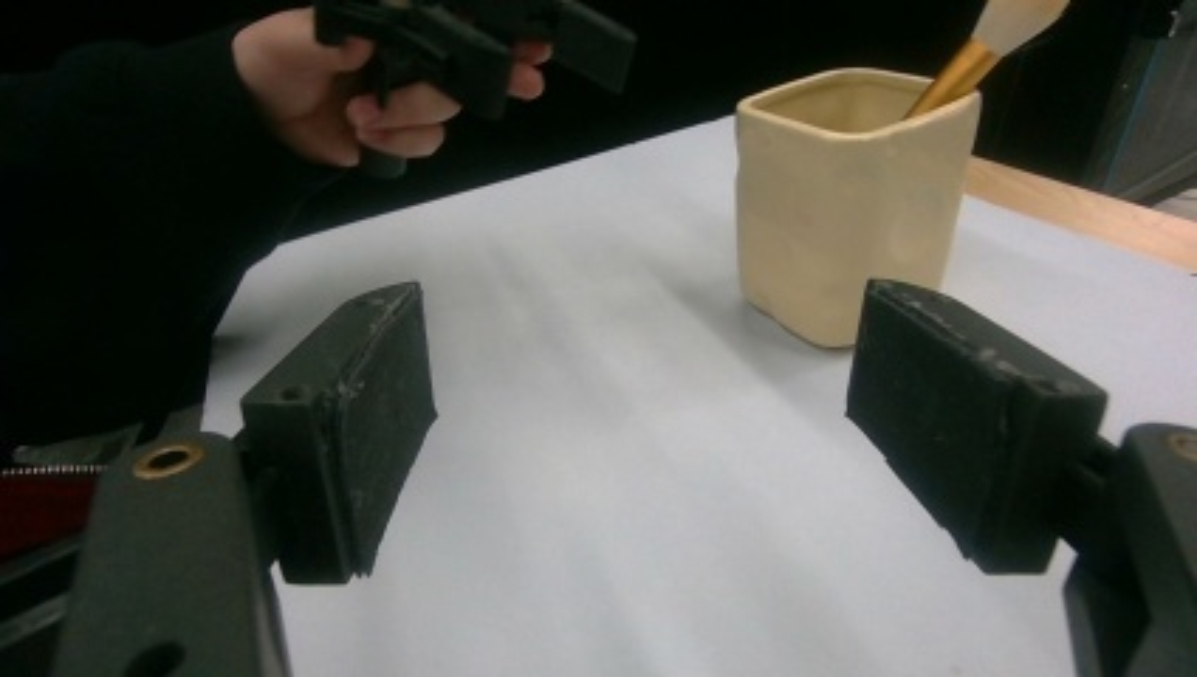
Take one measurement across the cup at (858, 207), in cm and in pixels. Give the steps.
Actual span: about 9.8 cm
Edges: (738, 207), (958, 207)
Apparent span = 958 - 738 = 220 px
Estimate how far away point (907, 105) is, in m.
0.293
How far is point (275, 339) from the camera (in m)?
0.393
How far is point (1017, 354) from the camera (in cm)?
7.8
